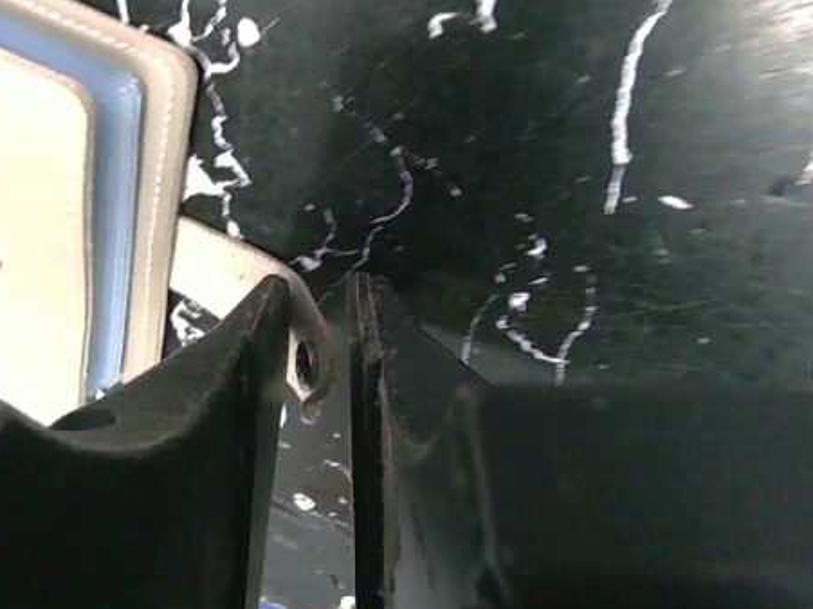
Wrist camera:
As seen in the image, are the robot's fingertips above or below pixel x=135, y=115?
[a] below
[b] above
a

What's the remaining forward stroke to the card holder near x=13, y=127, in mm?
12mm.

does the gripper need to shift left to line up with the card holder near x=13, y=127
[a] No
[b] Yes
b

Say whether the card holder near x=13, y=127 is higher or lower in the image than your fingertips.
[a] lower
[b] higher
b

